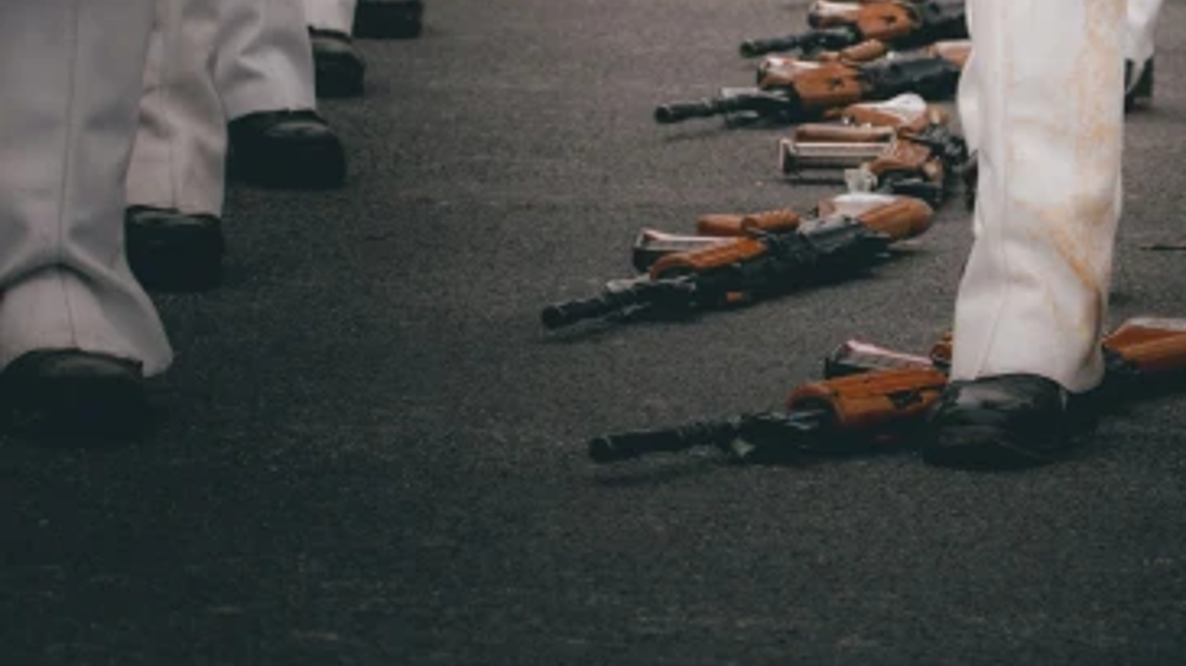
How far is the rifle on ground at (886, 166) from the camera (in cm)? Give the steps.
Edges: (782, 168), (969, 166)
Physical size ≈ 27.4 cm
Size in the image = √((969 − 782)² + (168 − 166)²) = 187 px
Focal length ≈ 4760 px
Depth = focal length × physical size ÷ size in the image = 4760 × 27.4 ÷ 187 = 697.5 cm
